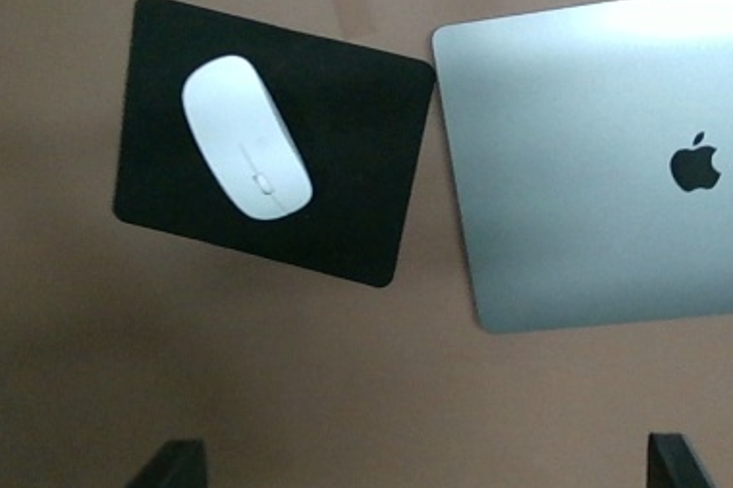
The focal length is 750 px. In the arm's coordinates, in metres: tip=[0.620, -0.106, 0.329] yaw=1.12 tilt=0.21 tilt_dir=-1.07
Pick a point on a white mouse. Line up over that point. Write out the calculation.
White mouse: pixel (247, 137)
Going straight down, the gripper lands at: (524, 136)
Error right in the picture: about -0.178 m
Error up in the picture: about 0.002 m
Picture right, in the arm's axes = (cos(yaw), sin(yaw)) = (cos(1.12), sin(1.12)) = (0.436, 0.900)
Picture up, in the arm's axes = (-sin(yaw), cos(yaw)) = (-0.900, 0.436)
Move = error right * picture right + error up * picture up = -0.178 * (0.436, 0.900) + 0.002 * (-0.900, 0.436) = (-0.079, -0.159) m
Goal = tip + move = (0.620, -0.106) + (-0.079, -0.159) = (0.541, -0.265) m
Distance to move = sqrt((-0.079)^2 + (-0.159)^2) = 0.178 m
Lined up to begin with (within 0.02 m)? 0.178 >= 0.02, so no
